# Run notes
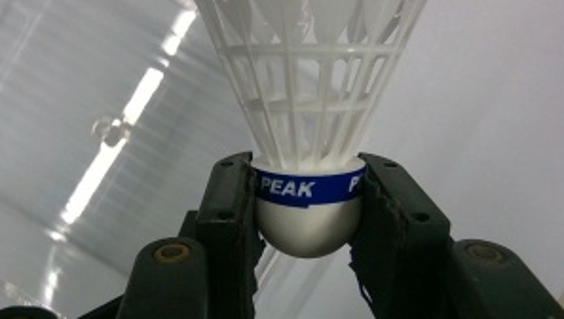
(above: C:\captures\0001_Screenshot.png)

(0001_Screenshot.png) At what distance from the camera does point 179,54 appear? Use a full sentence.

The range from the camera to point 179,54 is 10.2 inches.

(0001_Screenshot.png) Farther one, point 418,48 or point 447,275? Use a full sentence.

Between point 418,48 and point 447,275, the more distant from the lens is point 418,48.

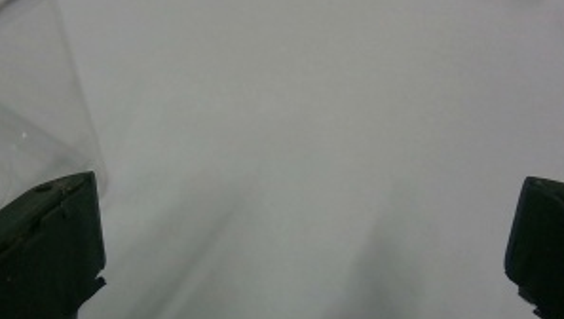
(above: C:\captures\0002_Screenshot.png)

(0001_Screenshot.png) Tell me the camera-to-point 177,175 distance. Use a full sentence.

Point 177,175 is at a depth of 10.1 inches.

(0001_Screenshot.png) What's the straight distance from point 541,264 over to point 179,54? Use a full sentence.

In the real scene, point 541,264 and point 179,54 are separated by 10.5 inches, point to point.

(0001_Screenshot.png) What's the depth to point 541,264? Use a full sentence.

Point 541,264 has a depth from the camera of 10.4 inches.

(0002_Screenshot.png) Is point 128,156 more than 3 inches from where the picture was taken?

Yes

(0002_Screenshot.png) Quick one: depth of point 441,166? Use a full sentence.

Point 441,166 is at a depth of 6.8 inches.

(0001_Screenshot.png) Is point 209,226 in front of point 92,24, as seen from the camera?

Yes

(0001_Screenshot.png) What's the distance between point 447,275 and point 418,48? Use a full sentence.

Point 447,275 and point 418,48 sit about 8.7 inches from each other.

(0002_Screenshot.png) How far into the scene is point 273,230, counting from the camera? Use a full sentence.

From where the picture was taken, point 273,230 is about 5.5 inches away.

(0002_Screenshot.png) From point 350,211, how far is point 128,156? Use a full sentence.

Point 350,211 and point 128,156 sit about 3.3 inches from each other.

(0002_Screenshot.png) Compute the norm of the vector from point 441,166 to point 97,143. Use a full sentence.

A straight line from point 441,166 to point 97,143 would be 5.4 inches long.

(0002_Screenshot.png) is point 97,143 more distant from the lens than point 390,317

Yes

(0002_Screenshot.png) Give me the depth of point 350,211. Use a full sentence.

Measured from the camera, point 350,211 is 6.0 inches away.

